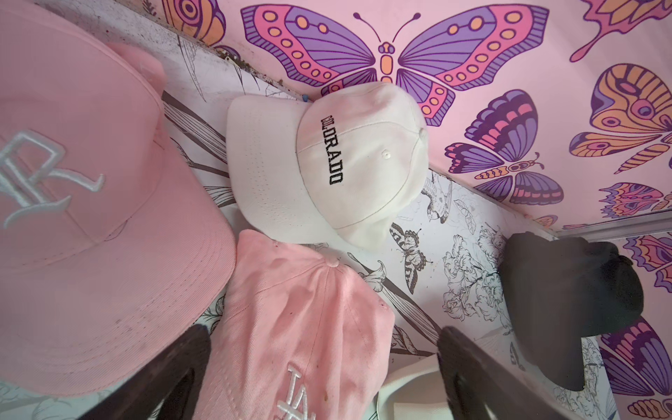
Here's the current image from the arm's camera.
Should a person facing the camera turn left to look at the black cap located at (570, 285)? Yes
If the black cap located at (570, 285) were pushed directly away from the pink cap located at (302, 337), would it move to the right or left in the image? Right
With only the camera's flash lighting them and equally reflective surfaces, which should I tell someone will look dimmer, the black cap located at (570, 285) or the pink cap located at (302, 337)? The black cap
